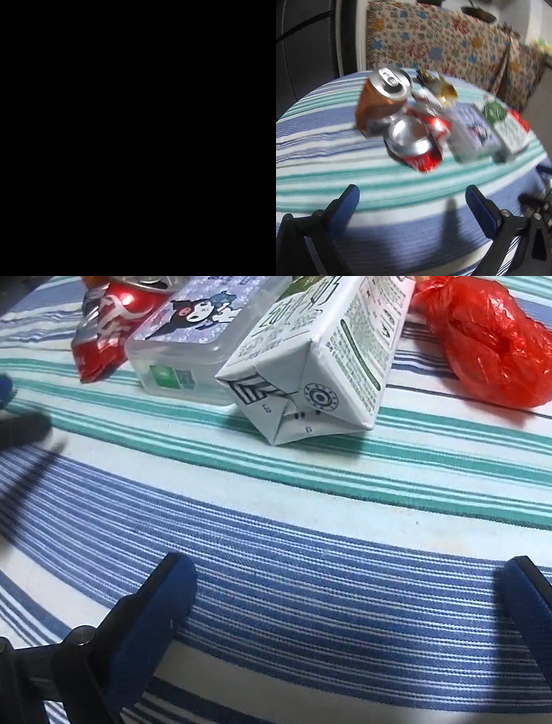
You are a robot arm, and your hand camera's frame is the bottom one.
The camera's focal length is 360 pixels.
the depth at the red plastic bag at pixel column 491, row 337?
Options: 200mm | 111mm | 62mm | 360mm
111mm
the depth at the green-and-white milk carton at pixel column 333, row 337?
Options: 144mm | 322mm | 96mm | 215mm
96mm
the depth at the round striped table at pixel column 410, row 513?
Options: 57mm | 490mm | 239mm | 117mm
117mm
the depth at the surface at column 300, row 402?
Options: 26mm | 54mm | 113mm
113mm
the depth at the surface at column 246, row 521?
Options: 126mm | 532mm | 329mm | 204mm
126mm
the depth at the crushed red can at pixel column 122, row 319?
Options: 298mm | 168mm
168mm
